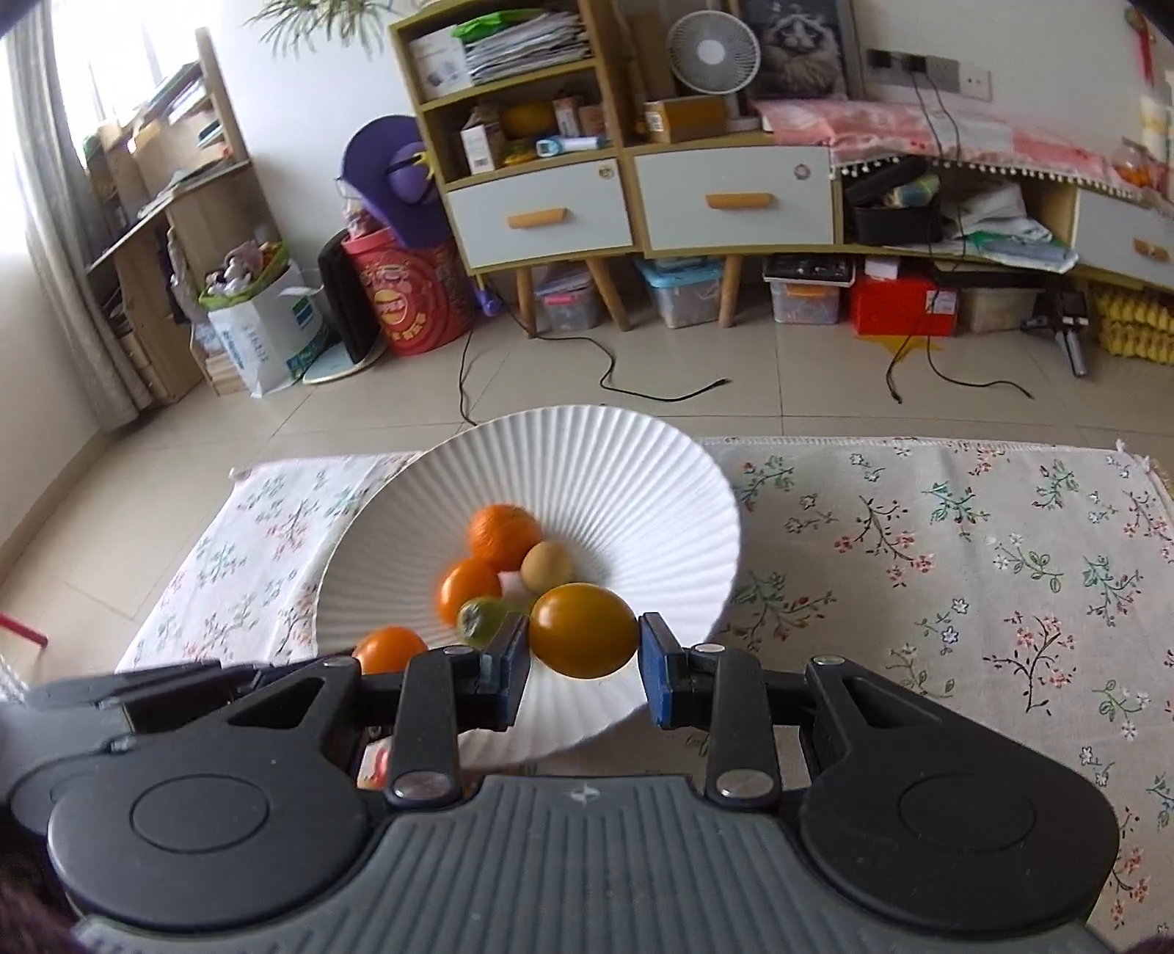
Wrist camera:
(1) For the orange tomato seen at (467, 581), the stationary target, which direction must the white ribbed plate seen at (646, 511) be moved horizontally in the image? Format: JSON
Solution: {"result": "left"}
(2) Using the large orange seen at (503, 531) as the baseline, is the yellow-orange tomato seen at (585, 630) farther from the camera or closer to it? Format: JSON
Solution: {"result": "closer"}
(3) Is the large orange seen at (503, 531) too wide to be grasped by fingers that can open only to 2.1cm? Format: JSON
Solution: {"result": true}
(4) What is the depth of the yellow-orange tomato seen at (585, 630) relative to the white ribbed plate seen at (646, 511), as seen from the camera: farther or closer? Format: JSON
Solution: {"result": "closer"}
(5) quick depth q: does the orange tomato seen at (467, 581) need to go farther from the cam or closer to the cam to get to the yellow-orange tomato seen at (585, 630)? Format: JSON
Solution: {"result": "closer"}
